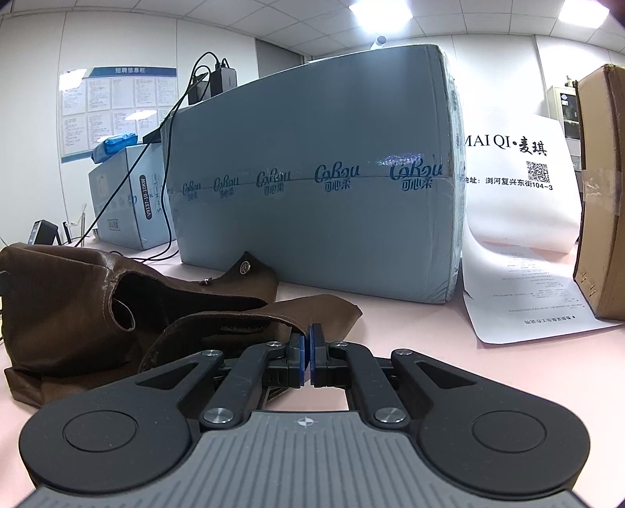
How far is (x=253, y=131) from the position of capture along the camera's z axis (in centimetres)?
34.4

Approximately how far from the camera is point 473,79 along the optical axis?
2.736 metres

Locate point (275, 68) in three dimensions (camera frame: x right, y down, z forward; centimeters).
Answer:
(-39.2, -267.6, 337.3)

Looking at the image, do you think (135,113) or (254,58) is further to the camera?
(254,58)

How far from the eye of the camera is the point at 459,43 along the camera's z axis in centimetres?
263.5

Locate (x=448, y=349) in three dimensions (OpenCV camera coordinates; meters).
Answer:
(0.128, 0.077, 0.228)

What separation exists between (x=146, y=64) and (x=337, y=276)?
2.888m

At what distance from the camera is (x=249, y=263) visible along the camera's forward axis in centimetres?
42.2

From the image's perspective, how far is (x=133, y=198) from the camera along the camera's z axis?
635mm

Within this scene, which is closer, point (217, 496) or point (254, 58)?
point (217, 496)

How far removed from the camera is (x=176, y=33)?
2.075m

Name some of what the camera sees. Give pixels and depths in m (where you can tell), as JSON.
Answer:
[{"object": "wall poster", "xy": [117, 110], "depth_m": 1.877}, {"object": "white sheet", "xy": [516, 188], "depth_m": 0.386}, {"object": "brown garment", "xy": [78, 297]}, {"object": "smaller box", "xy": [121, 203], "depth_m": 0.684}, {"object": "big pale-blue box", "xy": [313, 176], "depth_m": 0.323}, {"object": "brown carton", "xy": [602, 188]}]

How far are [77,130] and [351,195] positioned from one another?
249.8 cm

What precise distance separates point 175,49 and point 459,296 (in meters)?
3.228

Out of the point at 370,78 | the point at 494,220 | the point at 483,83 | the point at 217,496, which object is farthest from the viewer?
the point at 483,83

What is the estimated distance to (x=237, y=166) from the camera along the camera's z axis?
377 millimetres

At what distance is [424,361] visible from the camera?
0.257 feet
